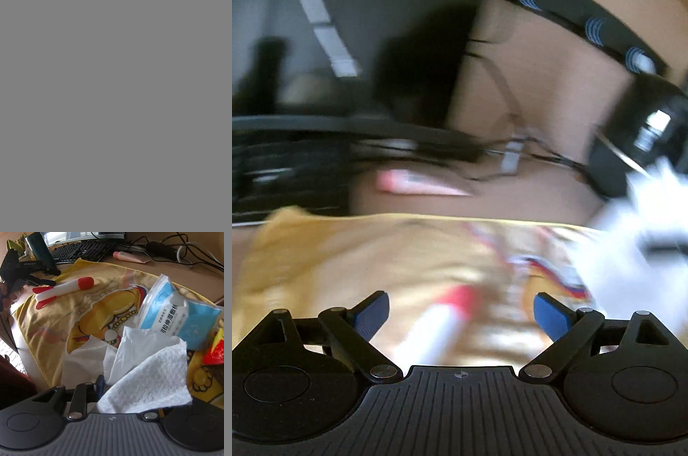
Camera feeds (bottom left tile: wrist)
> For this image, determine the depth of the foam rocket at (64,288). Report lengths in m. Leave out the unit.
0.286
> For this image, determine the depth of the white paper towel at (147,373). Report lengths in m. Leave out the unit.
0.071
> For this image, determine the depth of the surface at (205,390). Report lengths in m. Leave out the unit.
0.130
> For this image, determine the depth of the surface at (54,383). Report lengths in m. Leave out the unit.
0.177
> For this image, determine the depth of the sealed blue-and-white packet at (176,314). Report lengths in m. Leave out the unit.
0.132
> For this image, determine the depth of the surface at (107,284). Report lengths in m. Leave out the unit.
0.284
